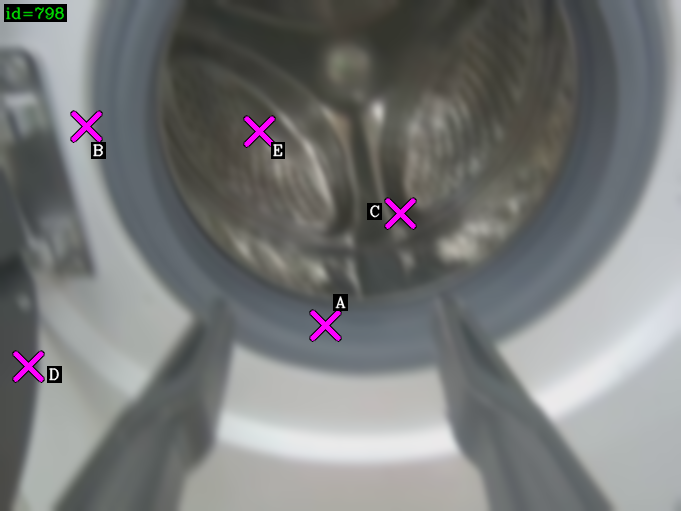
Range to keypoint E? 70.5 cm
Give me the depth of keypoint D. 29.9 cm
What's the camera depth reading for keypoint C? 76.1 cm
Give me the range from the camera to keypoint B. 30.6 cm
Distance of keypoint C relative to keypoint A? 38.2 cm
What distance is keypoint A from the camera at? 41.3 cm
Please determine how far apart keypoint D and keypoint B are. 14.8 cm
